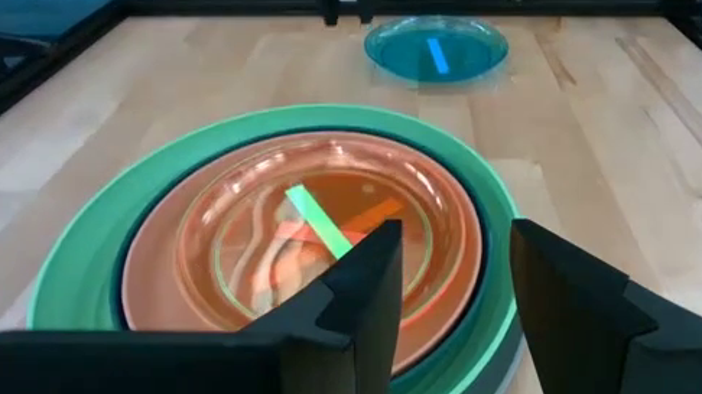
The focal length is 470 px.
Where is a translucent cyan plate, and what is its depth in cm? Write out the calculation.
Location: (434, 49)
Opposite edges: (366, 49), (507, 49)
Size in the image = 507 - 366 = 141 px
Real size: about 15.2 cm
Depth = focal length * real size / size in the image = 470 * 15.2 / 141 = 50.7 cm
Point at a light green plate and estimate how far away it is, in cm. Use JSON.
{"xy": [68, 308], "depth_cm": 21.8}
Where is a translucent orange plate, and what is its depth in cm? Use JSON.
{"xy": [241, 235], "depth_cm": 27.0}
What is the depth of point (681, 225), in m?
0.309
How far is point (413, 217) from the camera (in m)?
0.283
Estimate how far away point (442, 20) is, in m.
0.558
